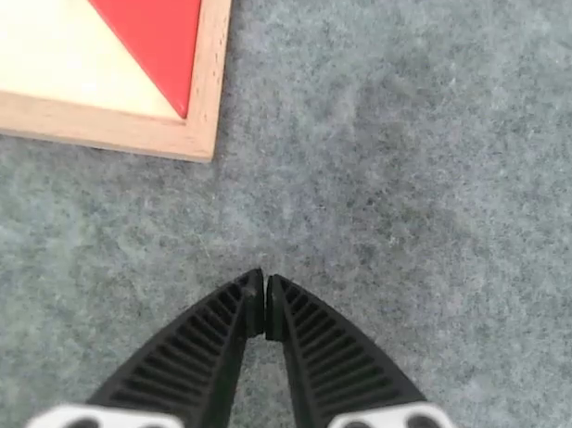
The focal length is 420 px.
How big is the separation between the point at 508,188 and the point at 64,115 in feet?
0.531

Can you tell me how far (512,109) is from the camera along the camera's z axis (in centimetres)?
17.1

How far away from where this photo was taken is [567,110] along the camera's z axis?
0.583 feet

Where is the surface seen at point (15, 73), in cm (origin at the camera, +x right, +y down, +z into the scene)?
(-8.0, -4.2, 12.6)

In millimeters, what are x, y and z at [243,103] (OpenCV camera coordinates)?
(-15, -38, 145)

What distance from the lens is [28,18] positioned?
0.422 feet

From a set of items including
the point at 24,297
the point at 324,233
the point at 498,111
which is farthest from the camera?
the point at 498,111

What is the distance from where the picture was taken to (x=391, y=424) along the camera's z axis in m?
0.070

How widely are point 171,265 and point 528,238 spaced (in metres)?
0.139

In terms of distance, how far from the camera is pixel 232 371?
0.102 metres

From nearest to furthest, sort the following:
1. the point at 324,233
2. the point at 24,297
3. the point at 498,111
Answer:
1. the point at 24,297
2. the point at 324,233
3. the point at 498,111

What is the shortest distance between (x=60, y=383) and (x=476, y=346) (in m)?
0.142

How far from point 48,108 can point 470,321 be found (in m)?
0.161

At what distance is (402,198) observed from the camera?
15.6 centimetres

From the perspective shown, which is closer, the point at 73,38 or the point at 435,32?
the point at 73,38

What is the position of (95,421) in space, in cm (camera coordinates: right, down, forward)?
(-3.1, 3.4, 7.0)

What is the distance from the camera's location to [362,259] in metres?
0.150

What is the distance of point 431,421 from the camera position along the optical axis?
0.235ft

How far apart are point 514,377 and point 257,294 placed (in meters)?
0.114

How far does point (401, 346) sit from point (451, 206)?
2.23 inches

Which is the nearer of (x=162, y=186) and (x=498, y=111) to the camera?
(x=162, y=186)

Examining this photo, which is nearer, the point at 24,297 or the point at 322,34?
the point at 24,297

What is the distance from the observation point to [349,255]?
149mm
